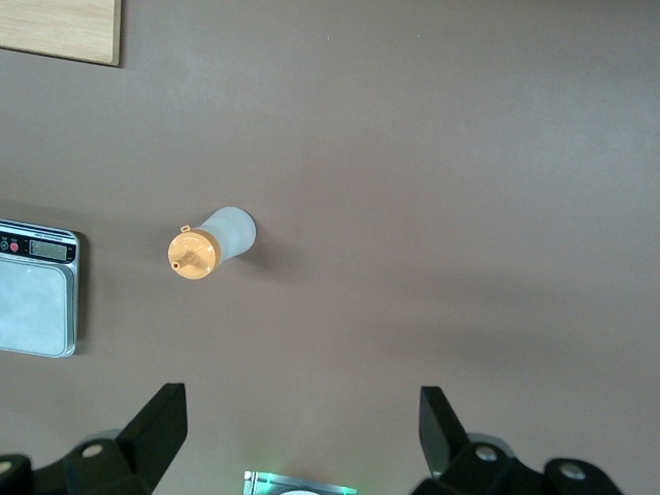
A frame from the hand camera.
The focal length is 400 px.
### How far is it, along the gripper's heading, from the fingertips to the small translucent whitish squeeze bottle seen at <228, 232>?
around 33.8 centimeters

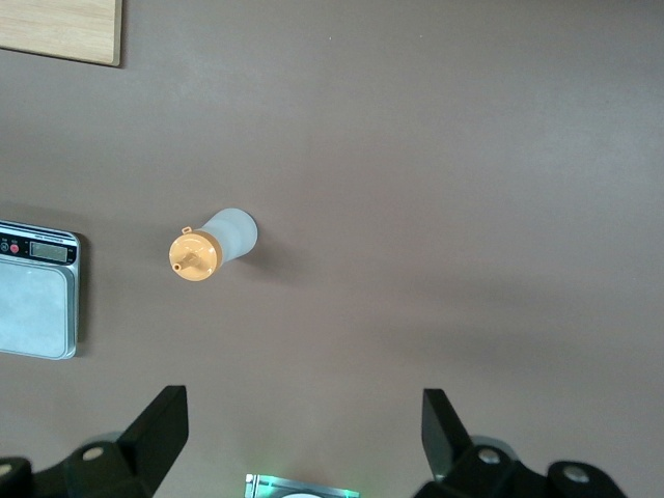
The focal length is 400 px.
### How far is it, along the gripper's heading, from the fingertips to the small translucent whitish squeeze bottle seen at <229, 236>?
around 33.5 centimeters

